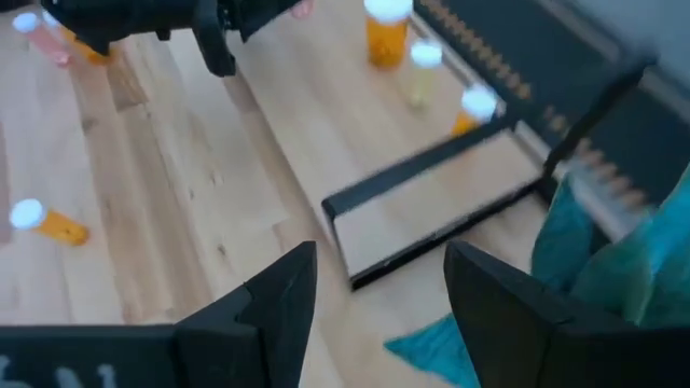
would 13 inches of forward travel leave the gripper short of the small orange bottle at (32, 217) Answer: No.
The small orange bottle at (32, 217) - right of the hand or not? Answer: No.
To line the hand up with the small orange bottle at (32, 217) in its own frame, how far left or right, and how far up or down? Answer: Left by 11.2 inches, down by 2.6 inches.
